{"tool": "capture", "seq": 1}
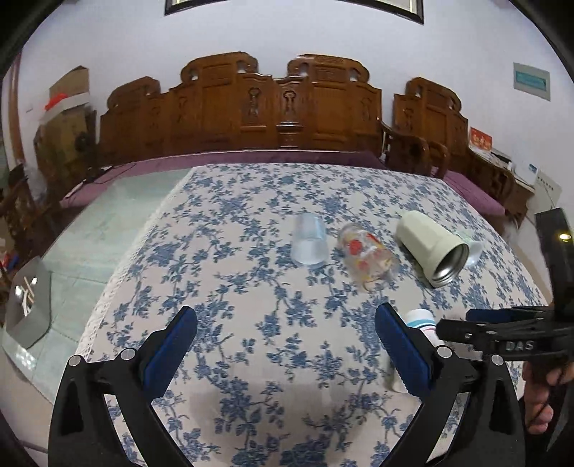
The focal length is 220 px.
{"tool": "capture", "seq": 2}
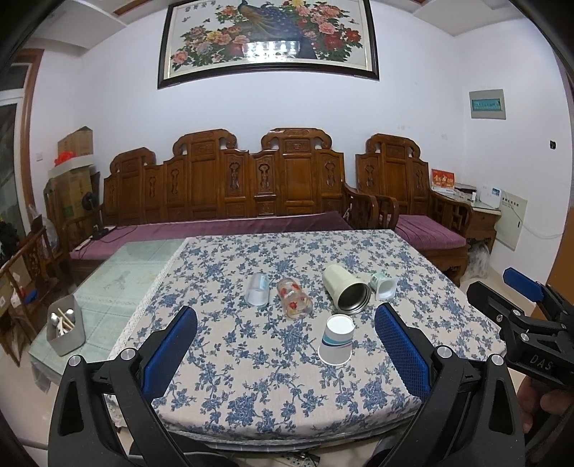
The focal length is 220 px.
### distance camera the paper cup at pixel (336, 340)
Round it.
14 inches

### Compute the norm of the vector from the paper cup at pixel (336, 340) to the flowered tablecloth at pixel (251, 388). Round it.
7 inches

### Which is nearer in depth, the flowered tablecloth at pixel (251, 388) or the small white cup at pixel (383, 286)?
the flowered tablecloth

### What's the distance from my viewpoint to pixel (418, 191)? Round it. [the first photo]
24 inches

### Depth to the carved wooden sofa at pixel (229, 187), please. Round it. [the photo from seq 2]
61 inches

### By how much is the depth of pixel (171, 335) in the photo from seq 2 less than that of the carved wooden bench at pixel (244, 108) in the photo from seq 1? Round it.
43 inches

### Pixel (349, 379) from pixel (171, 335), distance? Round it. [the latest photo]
15 inches

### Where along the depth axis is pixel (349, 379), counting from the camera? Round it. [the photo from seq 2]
14 inches

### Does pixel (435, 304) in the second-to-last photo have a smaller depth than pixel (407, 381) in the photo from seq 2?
nope

